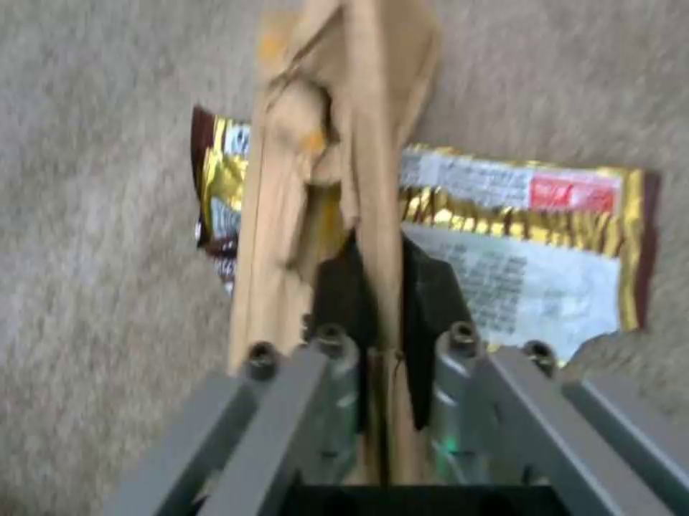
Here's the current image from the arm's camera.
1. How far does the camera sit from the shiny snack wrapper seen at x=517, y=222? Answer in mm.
145
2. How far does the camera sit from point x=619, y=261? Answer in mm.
138
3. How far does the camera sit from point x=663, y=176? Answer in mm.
143
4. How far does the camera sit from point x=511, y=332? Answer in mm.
140
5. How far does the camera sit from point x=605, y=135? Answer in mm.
148
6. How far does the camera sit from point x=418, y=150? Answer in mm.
159
